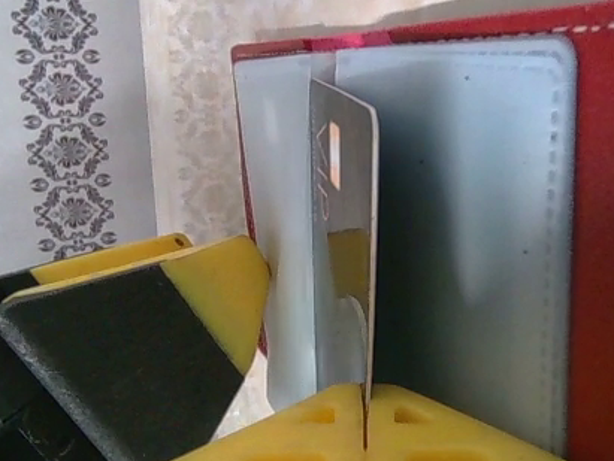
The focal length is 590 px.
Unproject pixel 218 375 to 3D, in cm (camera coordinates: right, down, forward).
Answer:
(-2.1, 3.5, 14.8)

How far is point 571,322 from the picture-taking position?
65 mm

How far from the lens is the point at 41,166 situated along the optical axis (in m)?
0.579

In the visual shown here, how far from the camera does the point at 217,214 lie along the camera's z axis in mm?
284

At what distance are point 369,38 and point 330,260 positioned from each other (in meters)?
0.046

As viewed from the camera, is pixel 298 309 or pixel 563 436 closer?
pixel 563 436

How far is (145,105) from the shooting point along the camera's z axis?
1.942 ft

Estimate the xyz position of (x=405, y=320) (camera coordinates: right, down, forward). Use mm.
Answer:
(17, 15, 102)

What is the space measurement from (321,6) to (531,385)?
3.90 inches

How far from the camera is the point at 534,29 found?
0.064 meters

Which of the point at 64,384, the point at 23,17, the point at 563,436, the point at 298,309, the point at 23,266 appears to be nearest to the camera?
the point at 563,436

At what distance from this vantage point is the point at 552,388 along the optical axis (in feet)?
0.227

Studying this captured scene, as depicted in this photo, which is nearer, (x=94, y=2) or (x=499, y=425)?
(x=499, y=425)

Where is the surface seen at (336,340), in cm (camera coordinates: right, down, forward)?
(0.6, 2.3, 12.4)

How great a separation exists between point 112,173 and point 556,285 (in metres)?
0.581

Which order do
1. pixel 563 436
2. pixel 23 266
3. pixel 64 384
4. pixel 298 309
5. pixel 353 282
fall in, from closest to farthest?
pixel 563 436, pixel 353 282, pixel 64 384, pixel 298 309, pixel 23 266

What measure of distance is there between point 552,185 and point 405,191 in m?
0.034

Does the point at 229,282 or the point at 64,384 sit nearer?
the point at 64,384

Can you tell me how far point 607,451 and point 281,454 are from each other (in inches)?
1.48

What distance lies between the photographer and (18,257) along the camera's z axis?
0.591 m

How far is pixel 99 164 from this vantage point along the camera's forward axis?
59.4 centimetres

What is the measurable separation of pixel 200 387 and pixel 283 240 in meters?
0.042

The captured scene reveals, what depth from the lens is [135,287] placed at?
0.460ft
